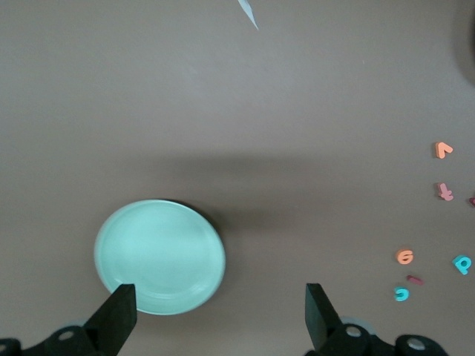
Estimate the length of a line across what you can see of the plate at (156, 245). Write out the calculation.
Real size: about 20.0 cm
Edges: (106, 220), (214, 291)
Apparent size = sqrt((214 - 106)^2 + (291 - 220)^2) = 129 px
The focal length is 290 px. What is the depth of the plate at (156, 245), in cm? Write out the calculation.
Distance = focal length * real size / apparent size = 290 * 20.0 / 129 = 45.0 cm
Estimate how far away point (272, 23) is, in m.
0.395
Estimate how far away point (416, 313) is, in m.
0.514
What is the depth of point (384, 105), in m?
0.426
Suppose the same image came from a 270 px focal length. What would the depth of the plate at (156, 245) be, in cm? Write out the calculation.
Distance = focal length * real size / apparent size = 270 * 20.0 / 129 = 41.9 cm
